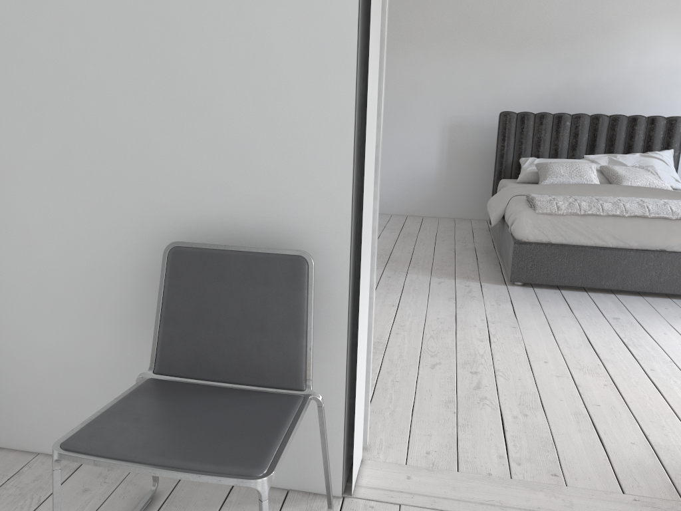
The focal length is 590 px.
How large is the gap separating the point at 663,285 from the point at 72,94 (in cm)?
366

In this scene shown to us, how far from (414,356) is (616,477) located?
1.08 meters

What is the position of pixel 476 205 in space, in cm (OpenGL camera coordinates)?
(149, 53, -645)

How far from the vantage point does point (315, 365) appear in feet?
5.66

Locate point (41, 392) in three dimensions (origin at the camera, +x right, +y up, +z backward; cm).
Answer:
(-98, -46, -193)

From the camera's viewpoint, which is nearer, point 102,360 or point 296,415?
point 296,415

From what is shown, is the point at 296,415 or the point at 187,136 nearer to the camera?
the point at 296,415

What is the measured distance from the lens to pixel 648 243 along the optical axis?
12.4ft

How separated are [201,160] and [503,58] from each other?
517cm

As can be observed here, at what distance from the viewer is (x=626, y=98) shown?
5.93 metres

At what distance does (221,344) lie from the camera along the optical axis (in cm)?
157

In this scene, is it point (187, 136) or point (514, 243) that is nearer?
point (187, 136)

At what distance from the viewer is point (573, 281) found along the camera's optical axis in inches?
155

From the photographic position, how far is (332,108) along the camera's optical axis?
1.54 meters

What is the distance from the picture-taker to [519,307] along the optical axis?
11.9 feet

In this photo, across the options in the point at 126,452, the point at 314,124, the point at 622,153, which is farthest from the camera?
the point at 622,153

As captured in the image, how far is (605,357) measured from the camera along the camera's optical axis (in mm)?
2914

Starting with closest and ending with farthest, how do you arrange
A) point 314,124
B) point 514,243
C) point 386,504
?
point 314,124, point 386,504, point 514,243

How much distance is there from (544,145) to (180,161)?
4.78 metres

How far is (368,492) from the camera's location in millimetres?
1833

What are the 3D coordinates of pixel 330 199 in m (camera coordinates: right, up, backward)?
(-0.03, 0.15, -1.60)

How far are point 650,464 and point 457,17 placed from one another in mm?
5100

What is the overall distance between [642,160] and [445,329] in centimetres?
334
